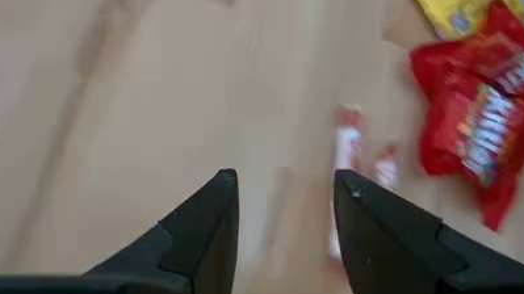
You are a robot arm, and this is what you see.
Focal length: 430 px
Relative to the gripper, is the pinkish twisted roll near (349, 154) on the left? (Y/N) N
What's the distance from my viewpoint to the pinkish twisted roll near (349, 154) (inches)? Number only. 8.3
